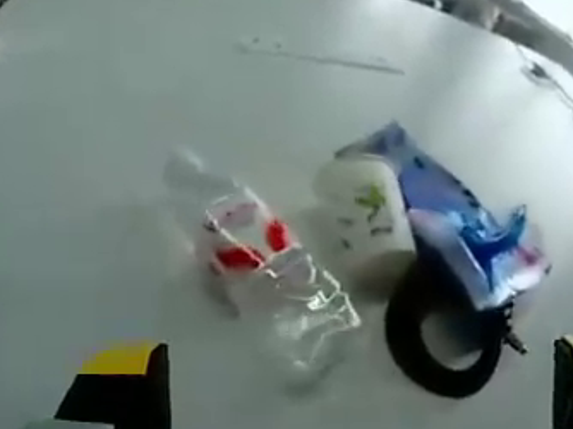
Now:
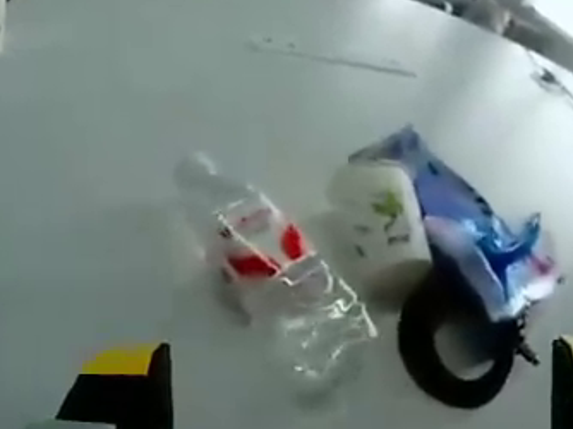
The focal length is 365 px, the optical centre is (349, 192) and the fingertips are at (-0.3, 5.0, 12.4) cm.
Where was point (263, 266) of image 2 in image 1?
[248, 259]
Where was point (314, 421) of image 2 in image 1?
[303, 411]
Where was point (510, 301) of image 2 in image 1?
[495, 290]
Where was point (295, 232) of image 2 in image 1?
[280, 225]
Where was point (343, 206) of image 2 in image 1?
[329, 200]
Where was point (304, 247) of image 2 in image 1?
[288, 240]
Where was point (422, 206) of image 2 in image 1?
[407, 199]
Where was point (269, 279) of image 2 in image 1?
[253, 272]
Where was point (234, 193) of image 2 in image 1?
[220, 188]
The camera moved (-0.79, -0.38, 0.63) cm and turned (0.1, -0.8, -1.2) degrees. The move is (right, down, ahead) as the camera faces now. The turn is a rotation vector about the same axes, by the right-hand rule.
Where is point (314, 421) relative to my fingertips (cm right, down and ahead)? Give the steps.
Same point in image 1: (303, 411)
Lens distortion: too large to triangulate
Estimated depth ~ 18.9 cm
Right of the camera ~ -2.1 cm
Down from the camera ~ 13.9 cm
From the fingertips = (right, down, depth) - fingertips = (-2.1, 13.9, 18.9) - (-0.3, 5.0, 12.4) = (-1.8, 8.9, 6.5) cm
Would closing now pinch that exact spot? no
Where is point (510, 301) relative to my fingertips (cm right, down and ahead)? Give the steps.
Same point in image 1: (495, 290)
Lens distortion: too large to triangulate
Estimated depth ~ 24.8 cm
Right of the camera ~ 12.2 cm
Down from the camera ~ 8.2 cm
From the fingertips = (right, down, depth) - fingertips = (12.2, 8.2, 24.8) - (-0.3, 5.0, 12.4) = (12.5, 3.2, 12.4) cm
Would closing now pinch that exact spot? no
